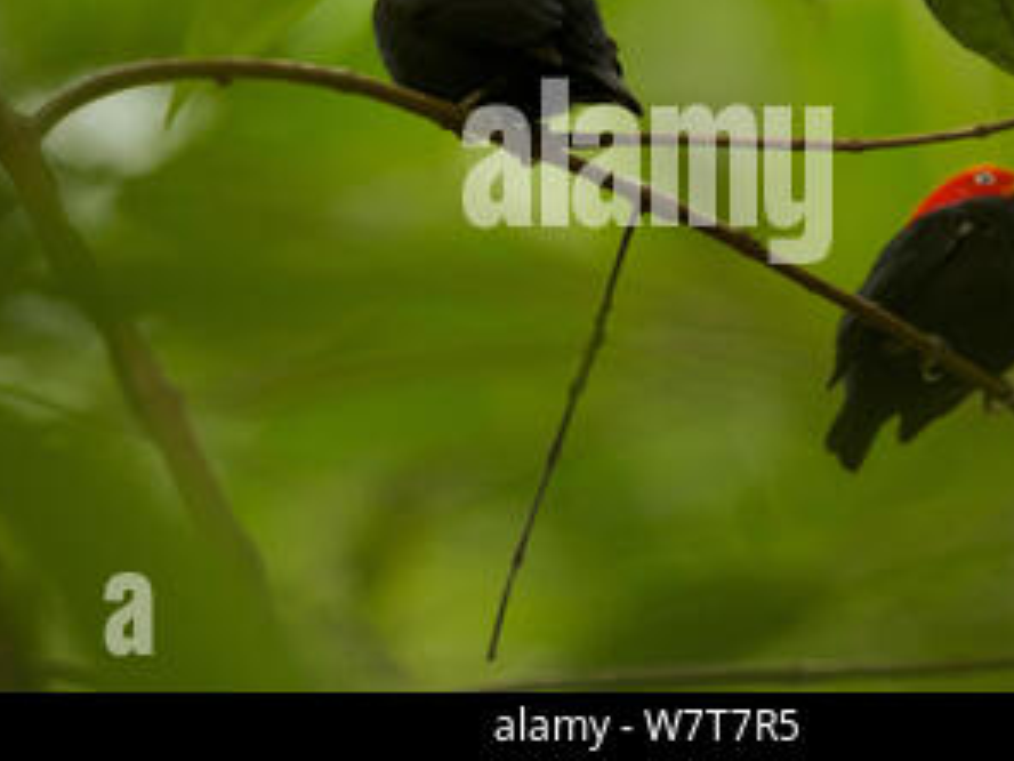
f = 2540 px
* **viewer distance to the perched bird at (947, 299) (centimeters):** 73.6
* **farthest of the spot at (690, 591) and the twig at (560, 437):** spot at (690, 591)
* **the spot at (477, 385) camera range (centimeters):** 78.3
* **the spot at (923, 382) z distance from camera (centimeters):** 72.4
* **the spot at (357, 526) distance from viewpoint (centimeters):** 80.7
